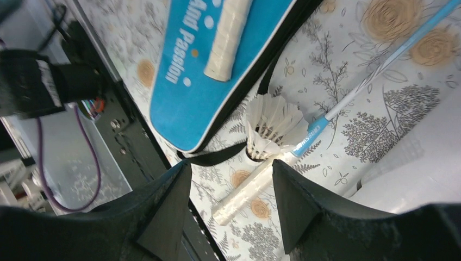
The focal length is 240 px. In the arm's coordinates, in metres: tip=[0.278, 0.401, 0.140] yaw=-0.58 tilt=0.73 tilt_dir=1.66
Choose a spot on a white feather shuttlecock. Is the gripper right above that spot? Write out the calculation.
White feather shuttlecock: at (275, 122)
Going straight down, the gripper lands at: (288, 118)
Error right in the image ≈ -0.011 m
Error up in the image ≈ -0.005 m
Image right, in the arm's axes = (cos(yaw), sin(yaw)) = (cos(-0.58), sin(-0.58)) = (0.836, -0.548)
Image up, in the arm's axes = (-sin(yaw), cos(yaw)) = (0.548, 0.836)
Move = error right × image right + error up × image up = -0.011 × (0.836, -0.548) + (-0.005) × (0.548, 0.836) = (-0.012, 0.002) m
New position = tip + move = (0.278, 0.401) + (-0.012, 0.002) = (0.266, 0.403) m
Distance to move = √((-0.012)² + 0.002²) = 0.012 m
Lined up (within 0.02 m)? 0.012 < 0.02, so yes
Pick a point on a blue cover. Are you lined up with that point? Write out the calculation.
Blue cover: at (189, 96)
Going straight down, the gripper lands at: (288, 118)
Error right in the image ≈ -0.131 m
Error up in the image ≈ 0.014 m
Image right, in the arm's axes = (cos(yaw), sin(yaw)) = (cos(-0.58), sin(-0.58)) = (0.836, -0.548)
Image up, in the arm's axes = (-sin(yaw), cos(yaw)) = (0.548, 0.836)
Move = error right × image right + error up × image up = -0.131 × (0.836, -0.548) + 0.014 × (0.548, 0.836) = (-0.102, 0.083) m
New position = tip + move = (0.278, 0.401) + (-0.102, 0.083) = (0.176, 0.484) m
Distance to move = √((-0.102)² + 0.083²) = 0.132 m
Lined up (within 0.02 m)? 0.132 ≥ 0.02, so no
